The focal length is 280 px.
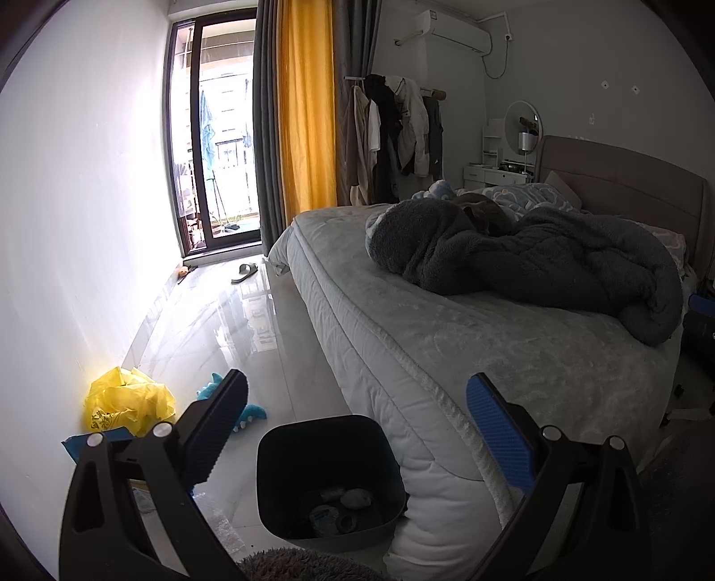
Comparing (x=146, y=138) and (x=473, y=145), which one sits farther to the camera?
(x=473, y=145)

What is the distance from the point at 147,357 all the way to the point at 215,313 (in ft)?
1.501

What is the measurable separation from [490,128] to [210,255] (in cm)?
292.5

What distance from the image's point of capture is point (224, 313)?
1.342 metres

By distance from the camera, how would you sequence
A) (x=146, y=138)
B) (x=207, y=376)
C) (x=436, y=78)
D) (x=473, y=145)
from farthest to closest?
(x=473, y=145) > (x=436, y=78) > (x=146, y=138) > (x=207, y=376)

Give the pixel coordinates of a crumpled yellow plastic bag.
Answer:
[128,400]

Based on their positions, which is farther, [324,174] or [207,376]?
[324,174]

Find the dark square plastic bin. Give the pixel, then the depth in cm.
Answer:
[329, 478], 51.5 cm

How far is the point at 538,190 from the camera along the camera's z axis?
1398 millimetres

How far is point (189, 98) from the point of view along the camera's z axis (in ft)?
4.905

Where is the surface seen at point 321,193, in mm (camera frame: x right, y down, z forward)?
(-264, -789, 1991)

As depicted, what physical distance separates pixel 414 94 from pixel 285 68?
3.360 ft

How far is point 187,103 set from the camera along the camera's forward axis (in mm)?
1525

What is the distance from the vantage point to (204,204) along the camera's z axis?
1.966 meters

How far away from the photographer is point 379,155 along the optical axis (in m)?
1.779

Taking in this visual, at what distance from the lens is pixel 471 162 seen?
7.842 feet

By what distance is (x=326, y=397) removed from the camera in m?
0.857

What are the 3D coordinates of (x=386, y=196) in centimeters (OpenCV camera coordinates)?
(23.4, -75.9, 199.2)

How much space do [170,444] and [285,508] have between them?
19.88 inches
